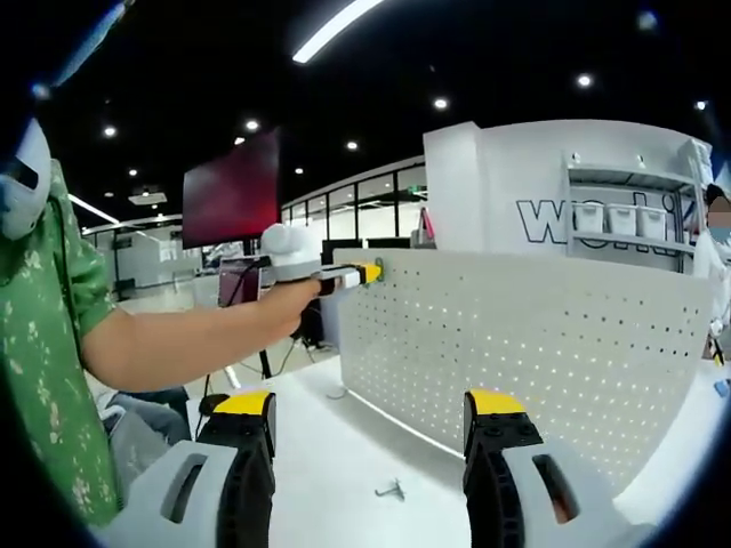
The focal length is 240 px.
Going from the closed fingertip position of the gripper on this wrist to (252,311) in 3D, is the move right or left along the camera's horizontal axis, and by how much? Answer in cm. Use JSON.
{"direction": "left", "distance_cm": 15.5}

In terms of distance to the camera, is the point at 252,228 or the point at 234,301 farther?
the point at 234,301

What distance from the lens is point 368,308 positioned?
48.5 cm

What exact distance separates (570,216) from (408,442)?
1938mm

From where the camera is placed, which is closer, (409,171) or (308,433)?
(308,433)

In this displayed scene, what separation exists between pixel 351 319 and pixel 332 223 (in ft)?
16.237

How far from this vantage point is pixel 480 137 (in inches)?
88.29

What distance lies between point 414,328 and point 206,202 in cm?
86.4

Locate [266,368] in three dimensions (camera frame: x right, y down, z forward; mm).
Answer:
(-455, 379, 954)

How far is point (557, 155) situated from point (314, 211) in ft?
16.228

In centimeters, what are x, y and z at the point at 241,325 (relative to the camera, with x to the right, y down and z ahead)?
(-15.5, 5.2, 26.0)

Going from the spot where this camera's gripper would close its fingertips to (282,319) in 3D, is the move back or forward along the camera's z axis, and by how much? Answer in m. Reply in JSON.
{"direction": "forward", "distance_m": 0.163}

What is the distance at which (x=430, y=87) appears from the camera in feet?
6.841

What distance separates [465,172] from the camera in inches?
91.38

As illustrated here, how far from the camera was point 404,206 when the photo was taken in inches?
155.35

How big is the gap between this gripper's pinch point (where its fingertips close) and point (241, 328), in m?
0.212

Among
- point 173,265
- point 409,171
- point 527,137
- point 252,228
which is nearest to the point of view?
point 252,228

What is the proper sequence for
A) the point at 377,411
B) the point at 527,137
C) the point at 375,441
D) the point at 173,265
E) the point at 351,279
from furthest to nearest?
the point at 173,265 > the point at 527,137 > the point at 377,411 > the point at 375,441 > the point at 351,279

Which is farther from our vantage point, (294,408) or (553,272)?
(294,408)

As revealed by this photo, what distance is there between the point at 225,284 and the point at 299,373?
53.4 centimetres

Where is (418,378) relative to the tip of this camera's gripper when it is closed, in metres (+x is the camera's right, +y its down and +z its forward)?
(0.077, 0.117, 0.277)

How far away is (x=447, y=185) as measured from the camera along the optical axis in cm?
252.2

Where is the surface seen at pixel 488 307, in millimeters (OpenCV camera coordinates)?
(159, 34, 295)

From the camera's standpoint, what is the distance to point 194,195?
29.74 inches

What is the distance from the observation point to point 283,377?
2.158ft

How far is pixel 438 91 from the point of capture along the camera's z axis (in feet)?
7.054

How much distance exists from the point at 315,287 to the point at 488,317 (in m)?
0.238
